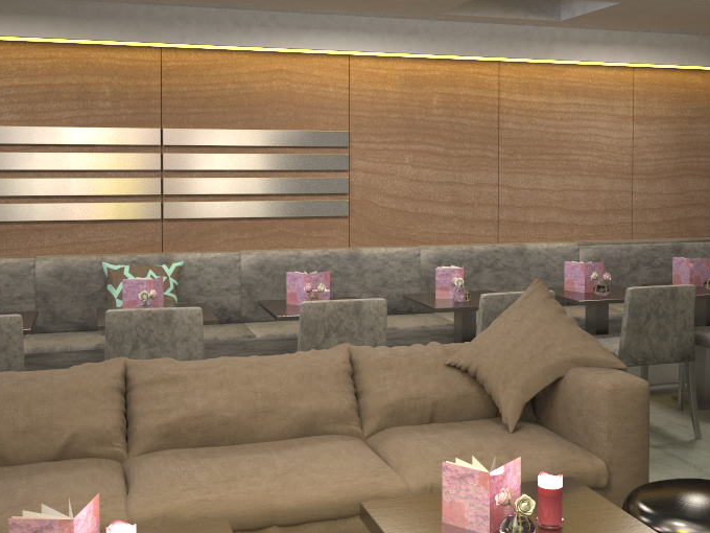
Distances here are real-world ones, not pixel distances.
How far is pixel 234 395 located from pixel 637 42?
379cm

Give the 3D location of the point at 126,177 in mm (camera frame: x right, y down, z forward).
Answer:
(-1246, -492, 5100)

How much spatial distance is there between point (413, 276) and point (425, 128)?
35.6 inches

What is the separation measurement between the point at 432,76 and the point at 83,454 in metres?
3.30

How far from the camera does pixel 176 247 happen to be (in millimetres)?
5218

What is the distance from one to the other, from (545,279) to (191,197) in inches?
86.2

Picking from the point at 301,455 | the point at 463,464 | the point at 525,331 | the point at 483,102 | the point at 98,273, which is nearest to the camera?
the point at 463,464

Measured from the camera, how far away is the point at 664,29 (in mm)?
5555

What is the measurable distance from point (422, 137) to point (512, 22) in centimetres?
86

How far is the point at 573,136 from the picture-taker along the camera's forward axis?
19.1ft

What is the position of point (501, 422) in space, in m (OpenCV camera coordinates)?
(0.53, 0.56, 3.37)

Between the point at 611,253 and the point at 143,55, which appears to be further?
the point at 611,253

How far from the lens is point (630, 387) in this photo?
304 centimetres

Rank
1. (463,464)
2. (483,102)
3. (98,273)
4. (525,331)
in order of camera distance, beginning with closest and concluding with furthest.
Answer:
(463,464), (525,331), (98,273), (483,102)

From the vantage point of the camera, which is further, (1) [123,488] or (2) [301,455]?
(2) [301,455]

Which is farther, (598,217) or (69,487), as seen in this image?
(598,217)

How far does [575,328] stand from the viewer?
3.31m

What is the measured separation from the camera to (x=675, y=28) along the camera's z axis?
5.51 meters

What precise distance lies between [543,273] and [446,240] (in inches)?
24.9

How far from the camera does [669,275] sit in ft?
19.4

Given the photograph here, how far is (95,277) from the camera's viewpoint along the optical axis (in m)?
4.95

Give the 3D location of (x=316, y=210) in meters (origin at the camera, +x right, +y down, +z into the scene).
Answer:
(-0.22, -0.33, 5.39)

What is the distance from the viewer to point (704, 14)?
4956 mm
